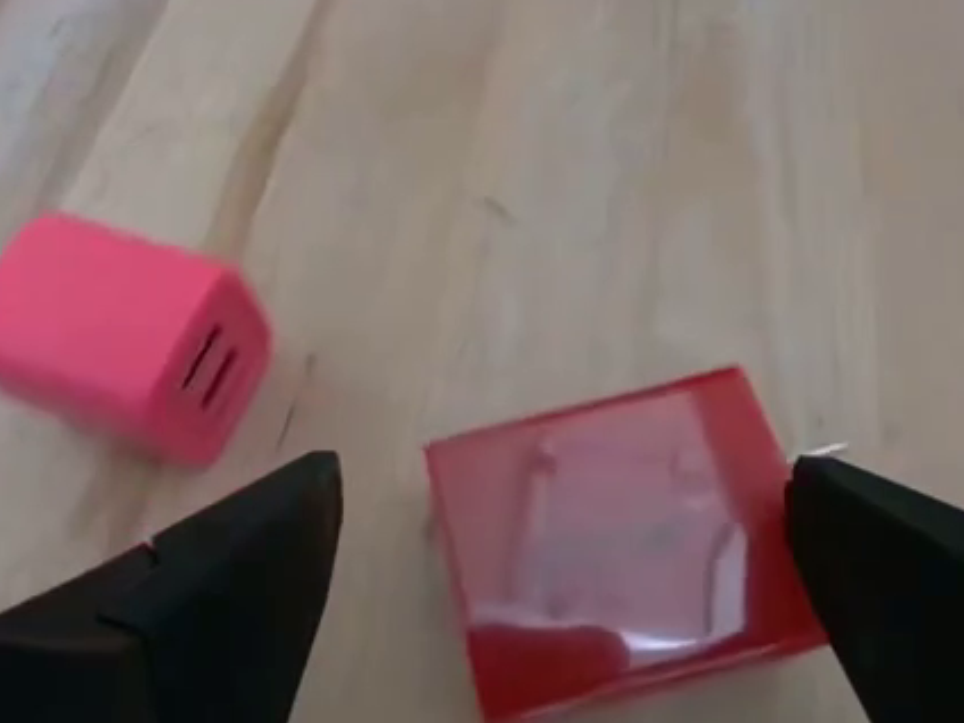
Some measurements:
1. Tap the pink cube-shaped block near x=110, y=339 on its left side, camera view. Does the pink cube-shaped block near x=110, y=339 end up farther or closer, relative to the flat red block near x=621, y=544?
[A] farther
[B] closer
B
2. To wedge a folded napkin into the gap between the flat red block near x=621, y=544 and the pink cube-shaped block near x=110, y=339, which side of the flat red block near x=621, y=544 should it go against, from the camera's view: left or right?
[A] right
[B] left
B
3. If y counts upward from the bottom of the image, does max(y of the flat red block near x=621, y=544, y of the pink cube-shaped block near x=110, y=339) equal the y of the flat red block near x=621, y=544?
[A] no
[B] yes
A
